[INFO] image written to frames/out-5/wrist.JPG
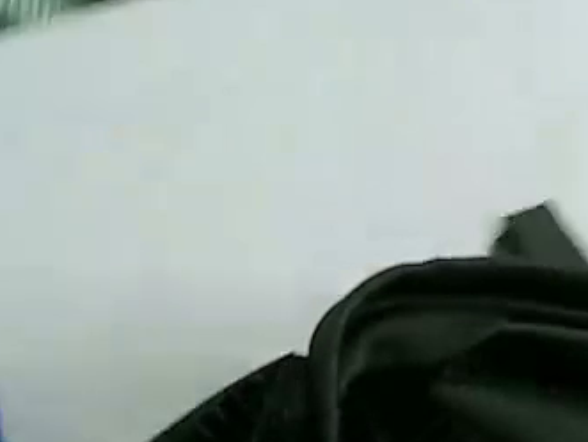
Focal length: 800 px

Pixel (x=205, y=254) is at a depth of 18.6 inches.
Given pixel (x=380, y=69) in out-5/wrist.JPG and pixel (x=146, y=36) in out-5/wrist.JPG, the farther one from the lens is pixel (x=146, y=36) in out-5/wrist.JPG.
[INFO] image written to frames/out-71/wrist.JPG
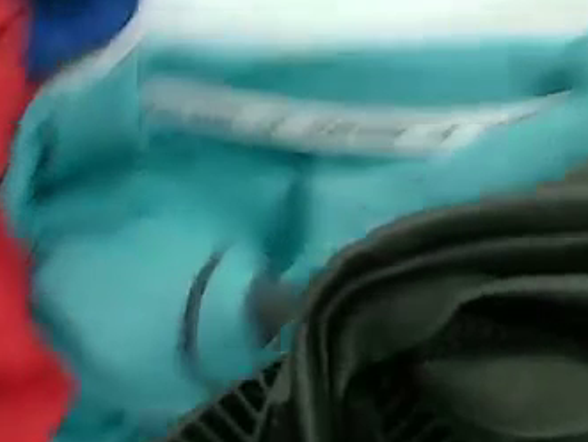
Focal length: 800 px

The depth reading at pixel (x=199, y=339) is 7.6 inches.
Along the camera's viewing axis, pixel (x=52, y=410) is 9.1 inches out.
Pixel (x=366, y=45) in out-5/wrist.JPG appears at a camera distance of 20.3 inches.
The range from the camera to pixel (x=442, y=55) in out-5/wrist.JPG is 19.4 inches.
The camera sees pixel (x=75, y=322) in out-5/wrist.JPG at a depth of 18.8 inches.
